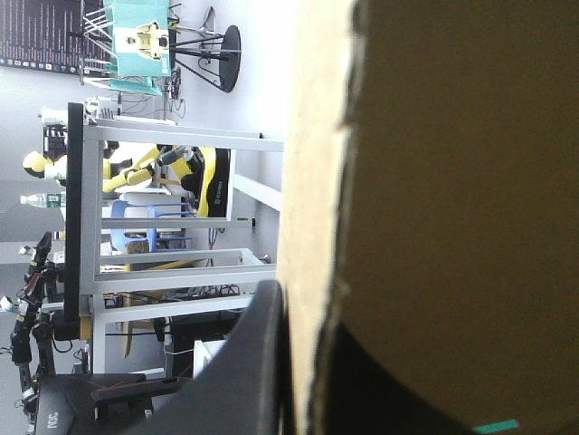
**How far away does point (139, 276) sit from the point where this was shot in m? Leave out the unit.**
1.52

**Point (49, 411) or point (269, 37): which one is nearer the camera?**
point (49, 411)

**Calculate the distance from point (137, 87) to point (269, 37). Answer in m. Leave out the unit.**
1.17

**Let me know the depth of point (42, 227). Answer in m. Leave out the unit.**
3.69

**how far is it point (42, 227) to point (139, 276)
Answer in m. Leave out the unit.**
2.63

